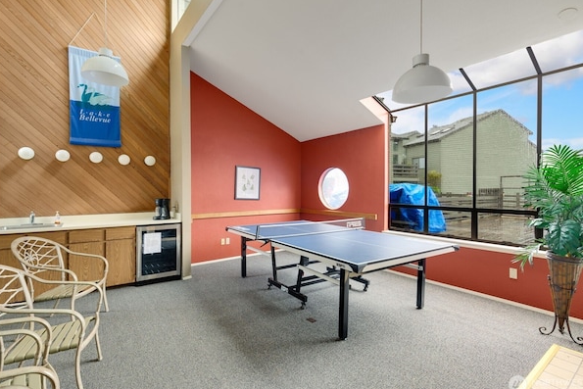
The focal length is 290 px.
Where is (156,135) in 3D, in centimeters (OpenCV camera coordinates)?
(-219, -95, 462)

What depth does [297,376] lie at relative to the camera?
2168mm

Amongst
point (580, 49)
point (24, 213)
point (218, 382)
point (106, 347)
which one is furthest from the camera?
point (24, 213)

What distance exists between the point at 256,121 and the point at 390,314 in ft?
13.9

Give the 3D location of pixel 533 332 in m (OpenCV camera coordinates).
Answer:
(2.31, 1.32, 2.85)

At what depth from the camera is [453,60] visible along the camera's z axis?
341cm

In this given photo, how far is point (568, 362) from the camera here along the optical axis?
2.11m

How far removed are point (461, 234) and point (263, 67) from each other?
12.5 ft

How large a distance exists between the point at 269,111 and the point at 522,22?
12.9ft

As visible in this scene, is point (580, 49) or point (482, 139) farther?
point (482, 139)

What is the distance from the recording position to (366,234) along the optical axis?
366cm

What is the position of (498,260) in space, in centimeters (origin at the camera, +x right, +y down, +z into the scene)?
(254, 80, 365)

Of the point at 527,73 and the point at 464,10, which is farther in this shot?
the point at 527,73

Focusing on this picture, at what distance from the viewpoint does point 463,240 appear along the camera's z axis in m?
4.07

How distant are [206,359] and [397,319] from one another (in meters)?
1.94

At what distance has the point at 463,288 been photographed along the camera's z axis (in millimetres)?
3940

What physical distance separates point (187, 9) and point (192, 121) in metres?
1.71

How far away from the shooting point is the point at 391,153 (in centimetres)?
500

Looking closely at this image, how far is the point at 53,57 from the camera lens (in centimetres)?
384

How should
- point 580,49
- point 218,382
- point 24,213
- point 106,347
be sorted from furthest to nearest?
point 24,213
point 580,49
point 106,347
point 218,382

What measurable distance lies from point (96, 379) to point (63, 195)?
2878 mm

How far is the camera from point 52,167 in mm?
3869

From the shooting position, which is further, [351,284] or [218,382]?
[351,284]
